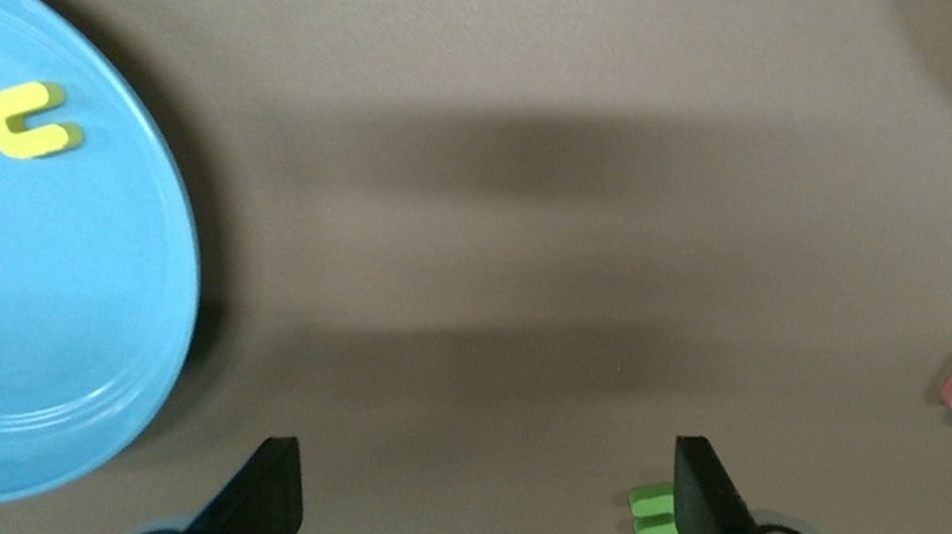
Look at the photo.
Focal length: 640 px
How far do I need to slide sideways to line up with the plate at [100, 264]? For the plate at [100, 264]: 14.6 cm to the left.
End effector frame, image vertical: up or down toward the plate at [100, 264]? Needs to go up.
How far off is the plate at [100, 264] from whoever took this picture? Its depth is about 23.0 cm.
